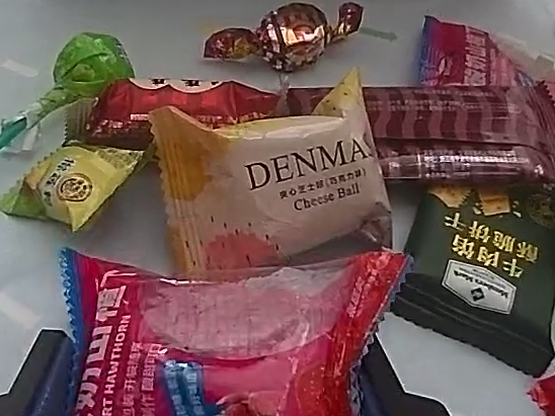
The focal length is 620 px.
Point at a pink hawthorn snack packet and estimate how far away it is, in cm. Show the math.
Pixel: (231, 376)
Endpoints: (78, 378), (356, 388)
Apparent size = √((356 - 78)² + (388 - 378)²) = 278 px
True size ≈ 4.9 cm
Depth = focal length · true size / apparent size = 620 · 4.9 / 278 = 10.9 cm
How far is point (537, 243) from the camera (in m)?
0.162
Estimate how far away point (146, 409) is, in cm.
10.1
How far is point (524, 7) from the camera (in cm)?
26.9
